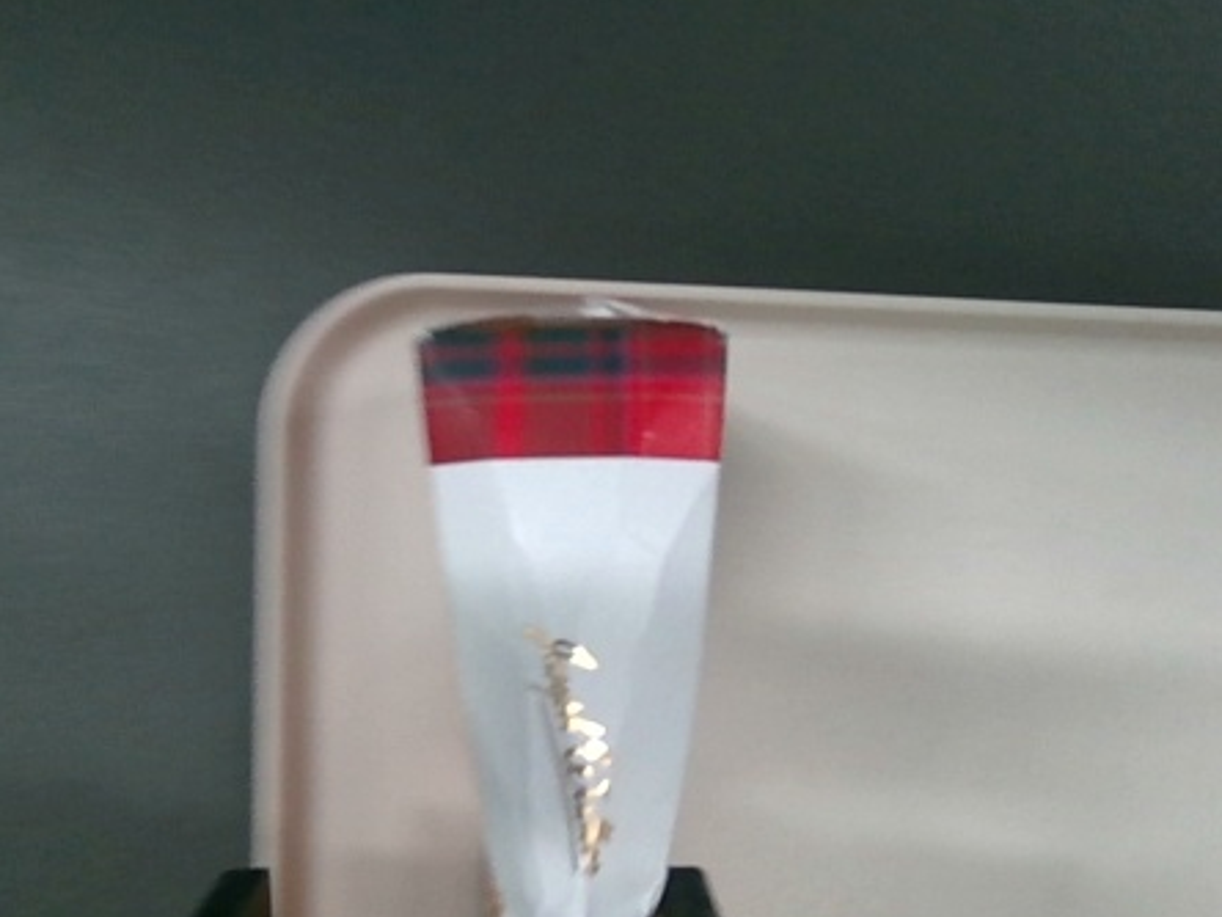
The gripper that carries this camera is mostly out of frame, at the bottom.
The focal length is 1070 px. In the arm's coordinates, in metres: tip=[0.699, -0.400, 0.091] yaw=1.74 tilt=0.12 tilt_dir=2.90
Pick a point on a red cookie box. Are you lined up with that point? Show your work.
Red cookie box: pixel (571, 689)
Where the gripper would land: (458, 778)
Offset right in the image ≈ 0.016 m
Offset up in the image ≈ 0.039 m
Image right, in the arm's axes = (cos(yaw), sin(yaw)) = (cos(1.74), sin(1.74)) = (-0.168, 0.986)
Image up, in the arm's axes = (-sin(yaw), cos(yaw)) = (-0.986, -0.168)
Move = offset right × image right + offset up × image up = 0.016 × (-0.168, 0.986) + 0.039 × (-0.986, -0.168) = (-0.041, 0.009) m
Target = tip + move = (0.699, -0.400) + (-0.041, 0.009) = (0.658, -0.391) m
Length of the move = √((-0.041)² + 0.009²) = 0.042 m
Lined up (within 0.02 m)? 0.042 ≥ 0.02, so no
